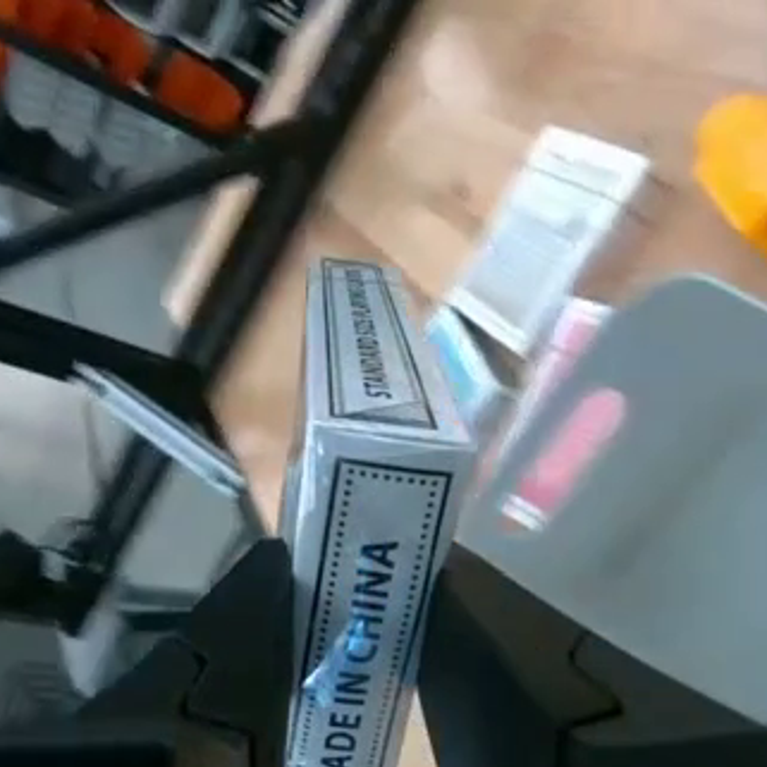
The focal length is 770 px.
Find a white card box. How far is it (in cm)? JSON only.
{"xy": [369, 562], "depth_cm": 9.1}
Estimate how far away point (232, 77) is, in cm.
242.6
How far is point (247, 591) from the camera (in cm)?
8.4
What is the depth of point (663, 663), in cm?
25.9
